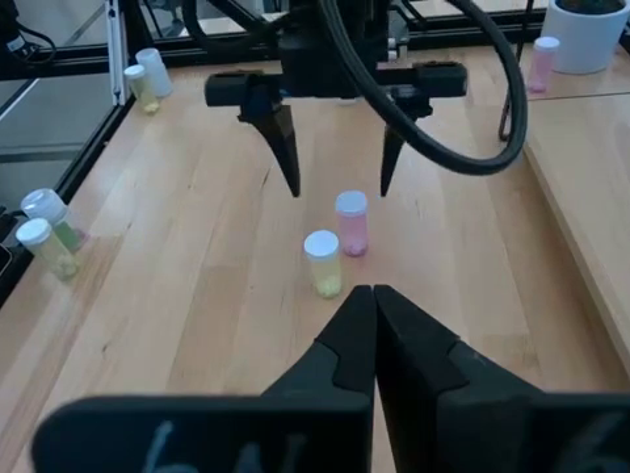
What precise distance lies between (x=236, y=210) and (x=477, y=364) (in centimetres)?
41.2

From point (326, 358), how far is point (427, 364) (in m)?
0.02

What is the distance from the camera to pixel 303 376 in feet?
0.20

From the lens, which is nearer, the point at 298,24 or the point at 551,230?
the point at 298,24

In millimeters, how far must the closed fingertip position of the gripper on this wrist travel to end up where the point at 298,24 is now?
224

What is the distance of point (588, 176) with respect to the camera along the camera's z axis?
14.29 inches

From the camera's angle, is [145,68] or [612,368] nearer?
[612,368]

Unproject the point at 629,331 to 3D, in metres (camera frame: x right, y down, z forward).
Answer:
(0.204, 0.062, 0.265)

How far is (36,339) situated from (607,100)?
0.61 metres

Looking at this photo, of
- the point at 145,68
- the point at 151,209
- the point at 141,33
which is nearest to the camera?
the point at 151,209

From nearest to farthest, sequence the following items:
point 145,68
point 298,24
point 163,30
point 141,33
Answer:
1. point 298,24
2. point 145,68
3. point 141,33
4. point 163,30

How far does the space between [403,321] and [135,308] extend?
360 mm

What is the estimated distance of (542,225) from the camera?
1.276ft

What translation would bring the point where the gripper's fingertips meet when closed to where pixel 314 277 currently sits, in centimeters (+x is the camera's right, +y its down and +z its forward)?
(-1.5, 1.7, 24.6)

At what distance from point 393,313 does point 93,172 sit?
55.0cm

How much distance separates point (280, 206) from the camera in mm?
454

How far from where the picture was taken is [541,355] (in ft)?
1.01

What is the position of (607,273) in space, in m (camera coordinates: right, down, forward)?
(0.211, 0.027, 0.295)

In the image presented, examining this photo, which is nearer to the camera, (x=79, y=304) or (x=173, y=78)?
(x=79, y=304)

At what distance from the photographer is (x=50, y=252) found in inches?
15.75

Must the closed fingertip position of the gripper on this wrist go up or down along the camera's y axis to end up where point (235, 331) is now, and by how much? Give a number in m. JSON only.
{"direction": "down", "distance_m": 0.063}

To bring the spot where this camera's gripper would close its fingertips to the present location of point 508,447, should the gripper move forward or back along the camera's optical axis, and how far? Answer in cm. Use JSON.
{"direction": "back", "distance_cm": 6.7}

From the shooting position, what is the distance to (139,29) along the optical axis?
26.76 inches

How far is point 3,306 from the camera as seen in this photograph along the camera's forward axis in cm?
41.3

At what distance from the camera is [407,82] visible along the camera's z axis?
292 mm

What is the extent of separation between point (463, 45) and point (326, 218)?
413 millimetres

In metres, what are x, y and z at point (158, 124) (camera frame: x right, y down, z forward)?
(-0.220, -0.158, 0.598)
